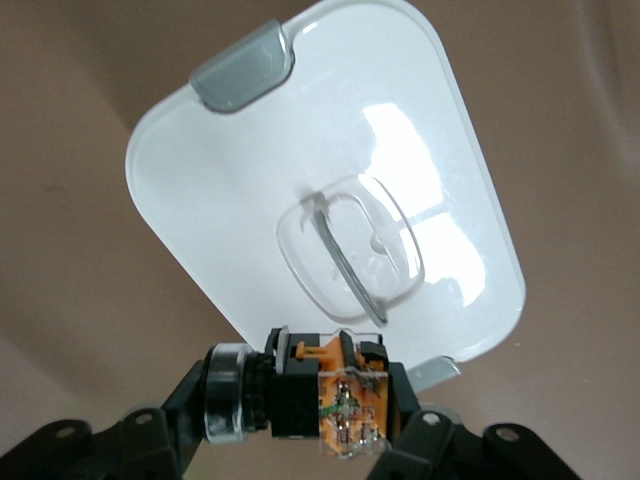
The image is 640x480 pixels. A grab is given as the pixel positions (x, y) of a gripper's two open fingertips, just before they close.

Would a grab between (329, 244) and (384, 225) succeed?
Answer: No

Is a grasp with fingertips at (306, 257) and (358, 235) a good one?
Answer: Yes

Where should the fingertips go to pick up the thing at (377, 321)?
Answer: [[337, 288], [371, 269]]

